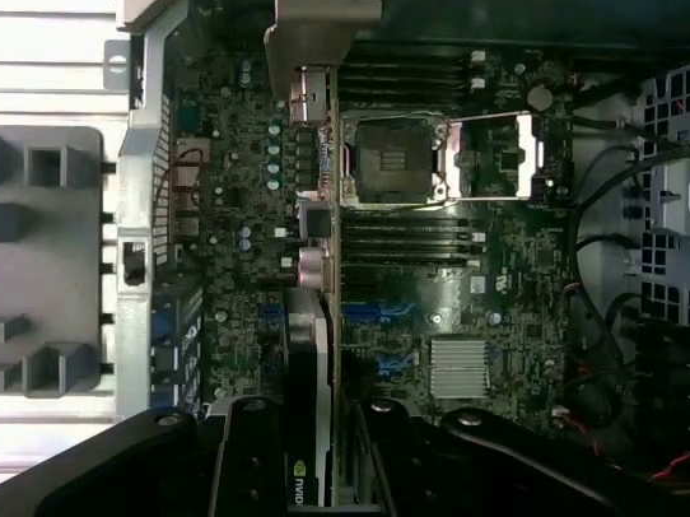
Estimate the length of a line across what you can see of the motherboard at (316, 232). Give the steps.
Physical size ≈ 29.6 cm
Endpoints: (177, 229), (561, 240)
Apparent size = √((561 - 177)² + (240 - 229)²) = 384 px
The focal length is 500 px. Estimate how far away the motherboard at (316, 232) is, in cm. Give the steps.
Distance = focal length · physical size / apparent size = 500 · 29.6 / 384 = 38.5 cm
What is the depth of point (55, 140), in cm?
39.0
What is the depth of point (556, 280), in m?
0.390
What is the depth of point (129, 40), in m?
0.245
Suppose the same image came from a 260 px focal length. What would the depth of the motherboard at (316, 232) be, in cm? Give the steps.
Distance = focal length · physical size / apparent size = 260 · 29.6 / 384 = 20.0 cm
